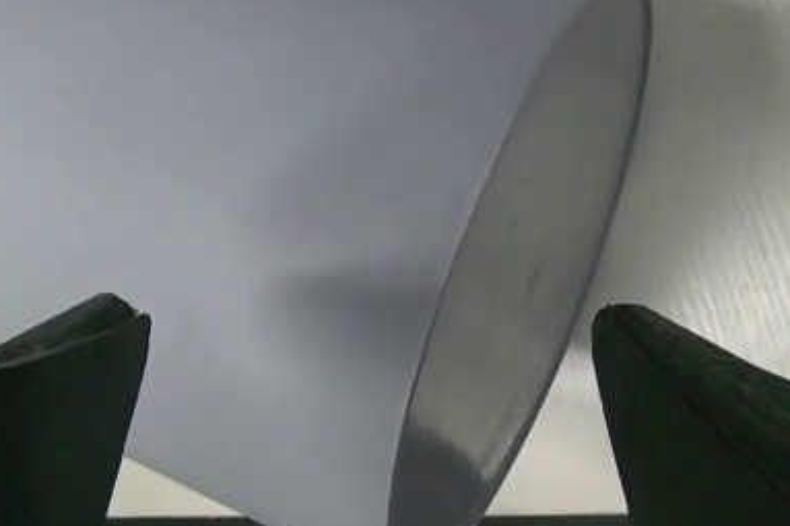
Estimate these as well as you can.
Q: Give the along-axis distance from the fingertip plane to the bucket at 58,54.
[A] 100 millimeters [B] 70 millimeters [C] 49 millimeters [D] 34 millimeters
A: B
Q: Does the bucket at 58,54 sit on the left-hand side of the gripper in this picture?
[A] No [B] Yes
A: B
